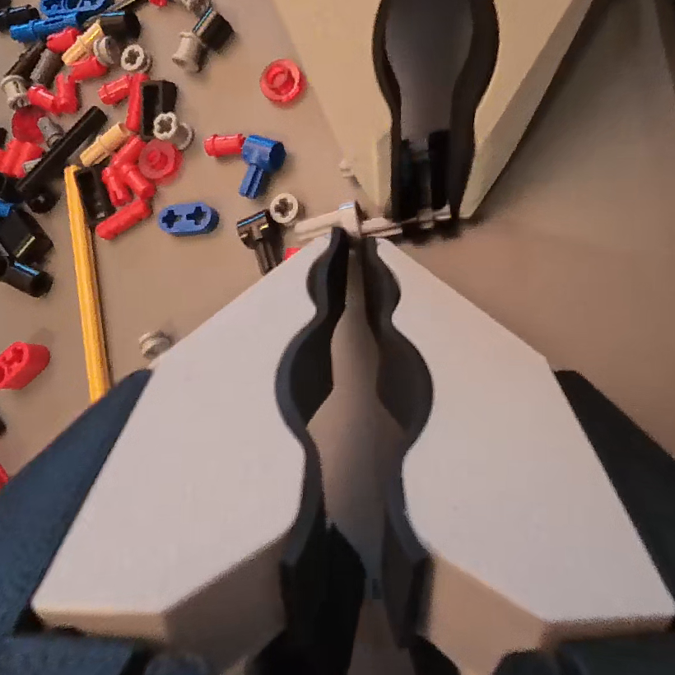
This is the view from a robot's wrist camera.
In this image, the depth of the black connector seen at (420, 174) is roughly 14.8 cm.
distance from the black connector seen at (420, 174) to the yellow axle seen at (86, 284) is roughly 9.2 cm
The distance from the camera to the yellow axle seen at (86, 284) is 17.7 cm.
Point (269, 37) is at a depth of 17.1 cm.
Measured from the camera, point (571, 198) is 14.0 cm away.
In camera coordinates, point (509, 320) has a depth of 14.2 cm.
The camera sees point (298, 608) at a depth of 7.5 cm.
